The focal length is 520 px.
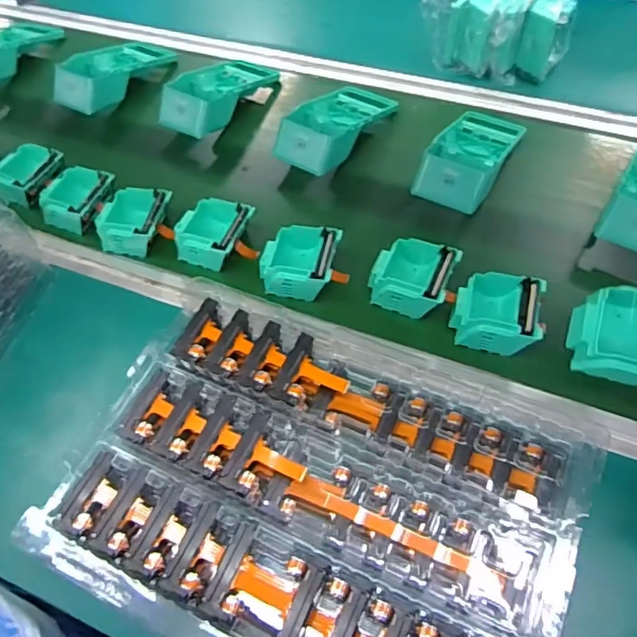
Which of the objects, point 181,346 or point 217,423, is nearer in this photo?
point 217,423

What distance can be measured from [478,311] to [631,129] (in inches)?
15.68

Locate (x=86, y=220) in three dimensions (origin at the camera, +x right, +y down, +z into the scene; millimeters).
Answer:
(-282, -114, 636)

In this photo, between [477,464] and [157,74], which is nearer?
[477,464]

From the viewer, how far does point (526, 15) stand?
0.747 metres

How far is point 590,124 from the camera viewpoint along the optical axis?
0.742 m

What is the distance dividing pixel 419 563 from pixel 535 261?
389mm

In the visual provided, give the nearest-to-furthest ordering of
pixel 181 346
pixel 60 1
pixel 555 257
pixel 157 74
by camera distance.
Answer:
pixel 181 346 < pixel 555 257 < pixel 157 74 < pixel 60 1

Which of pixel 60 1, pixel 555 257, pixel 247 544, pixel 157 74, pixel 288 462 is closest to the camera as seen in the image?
pixel 247 544

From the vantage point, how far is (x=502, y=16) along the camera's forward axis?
2.436ft

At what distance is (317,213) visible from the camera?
2.180 ft

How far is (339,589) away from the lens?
345 millimetres

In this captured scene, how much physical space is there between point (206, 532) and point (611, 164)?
0.666 m

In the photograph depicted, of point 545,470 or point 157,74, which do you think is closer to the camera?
point 545,470

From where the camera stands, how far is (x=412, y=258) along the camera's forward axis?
0.577 meters

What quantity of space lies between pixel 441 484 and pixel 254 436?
15.5 cm

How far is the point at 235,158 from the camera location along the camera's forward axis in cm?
74.1

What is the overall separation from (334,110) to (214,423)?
1.631 ft

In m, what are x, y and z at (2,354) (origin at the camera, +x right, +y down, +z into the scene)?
(-0.334, 0.041, 0.534)

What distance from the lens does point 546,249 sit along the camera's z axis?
0.628 metres

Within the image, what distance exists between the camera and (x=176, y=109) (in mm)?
724

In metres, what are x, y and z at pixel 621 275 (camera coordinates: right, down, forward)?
(0.339, -0.044, 0.601)

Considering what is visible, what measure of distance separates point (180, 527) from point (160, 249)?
0.353 metres
